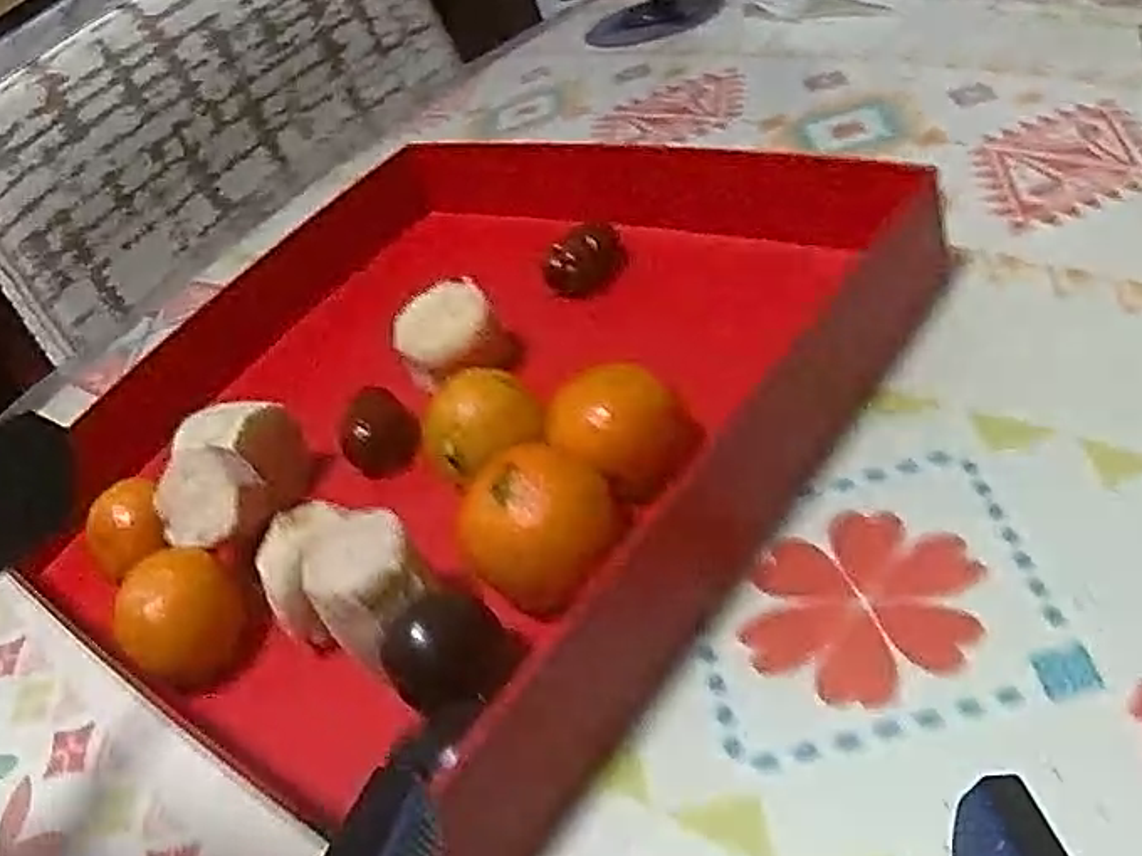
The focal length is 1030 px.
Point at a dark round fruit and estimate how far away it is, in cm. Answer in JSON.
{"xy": [440, 653], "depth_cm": 20.6}
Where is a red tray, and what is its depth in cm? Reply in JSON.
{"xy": [776, 282], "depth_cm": 31.1}
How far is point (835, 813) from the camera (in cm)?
18.7
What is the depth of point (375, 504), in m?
0.284
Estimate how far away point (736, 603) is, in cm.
22.9
